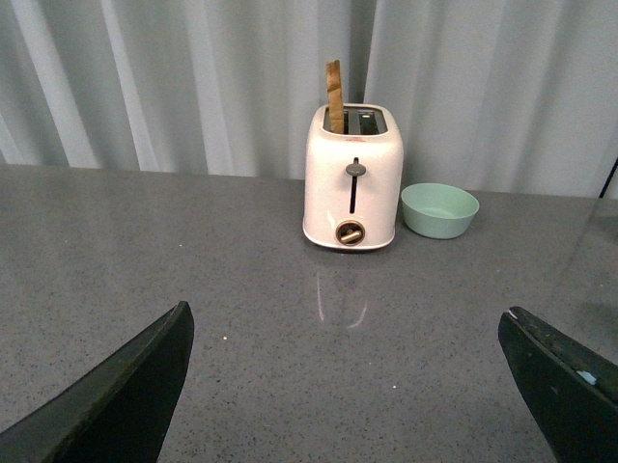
I want to know how far the point at (249, 364) is from the camera.
38.9 centimetres.
At what distance from the camera does the toaster seen at (352, 177) appear?
48.1 centimetres.
What's farther from the viewpoint: the point at (454, 108) or the point at (346, 261)?
The point at (454, 108).
